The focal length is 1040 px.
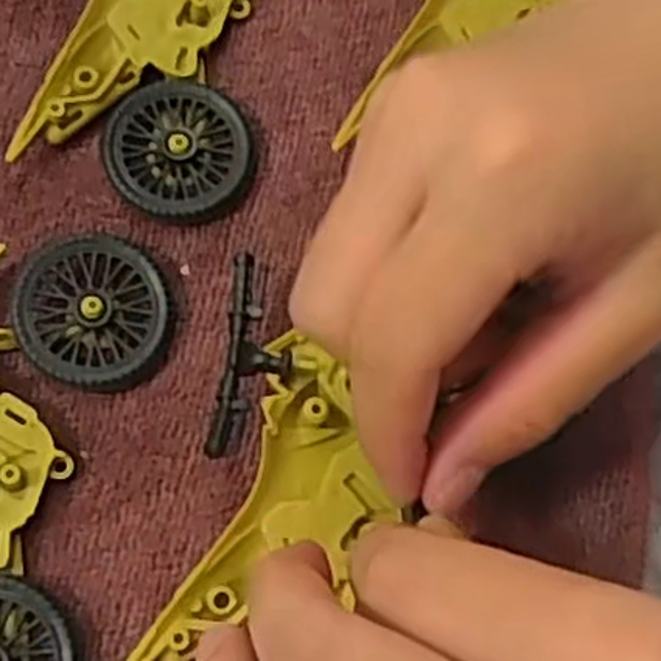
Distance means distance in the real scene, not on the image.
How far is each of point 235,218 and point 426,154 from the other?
0.302 ft

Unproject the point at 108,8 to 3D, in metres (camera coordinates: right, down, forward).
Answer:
(-0.059, -0.085, 0.270)

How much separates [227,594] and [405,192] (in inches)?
3.90

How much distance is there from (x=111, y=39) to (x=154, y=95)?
0.02 meters

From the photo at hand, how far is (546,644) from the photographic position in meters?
0.15

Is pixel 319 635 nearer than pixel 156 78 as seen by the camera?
Yes

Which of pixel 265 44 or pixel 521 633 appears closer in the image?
pixel 521 633

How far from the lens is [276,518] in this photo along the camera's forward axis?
0.23 metres

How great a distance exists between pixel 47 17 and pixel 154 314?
0.09 meters

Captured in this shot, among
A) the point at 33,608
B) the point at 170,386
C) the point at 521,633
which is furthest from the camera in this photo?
the point at 170,386

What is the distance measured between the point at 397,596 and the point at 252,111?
15.1 centimetres

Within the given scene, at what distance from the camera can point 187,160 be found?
26.2 centimetres

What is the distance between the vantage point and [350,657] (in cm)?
15.4

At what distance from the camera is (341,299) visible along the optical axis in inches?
7.53

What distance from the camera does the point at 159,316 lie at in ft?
0.81

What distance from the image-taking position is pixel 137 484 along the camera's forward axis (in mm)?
241

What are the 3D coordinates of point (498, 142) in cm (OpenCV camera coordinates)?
(2.6, -3.0, 16.8)

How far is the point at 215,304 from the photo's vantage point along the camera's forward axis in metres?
0.26

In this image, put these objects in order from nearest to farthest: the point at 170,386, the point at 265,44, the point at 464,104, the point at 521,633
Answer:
the point at 521,633, the point at 464,104, the point at 170,386, the point at 265,44

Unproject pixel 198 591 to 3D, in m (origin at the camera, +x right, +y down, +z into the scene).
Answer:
(-0.029, 0.058, 0.228)

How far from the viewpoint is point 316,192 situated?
0.27 metres

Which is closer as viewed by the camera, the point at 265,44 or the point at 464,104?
the point at 464,104
